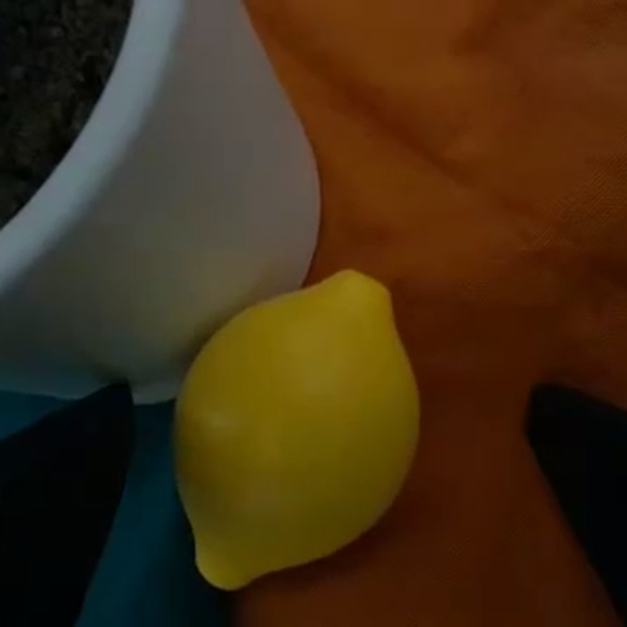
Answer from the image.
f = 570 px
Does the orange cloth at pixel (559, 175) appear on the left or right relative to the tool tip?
Right!
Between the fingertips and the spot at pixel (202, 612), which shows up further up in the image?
In the image, the fingertips appear further up.
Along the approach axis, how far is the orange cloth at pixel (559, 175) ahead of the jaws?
0.015 m.
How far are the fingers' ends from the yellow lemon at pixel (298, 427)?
Close to 0.021 m.
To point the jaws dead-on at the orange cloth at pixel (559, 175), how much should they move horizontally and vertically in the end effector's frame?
It's 0.043 m to the right and 0.045 m up.
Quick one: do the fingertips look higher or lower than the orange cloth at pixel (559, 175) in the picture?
The fingertips are lower in the picture.
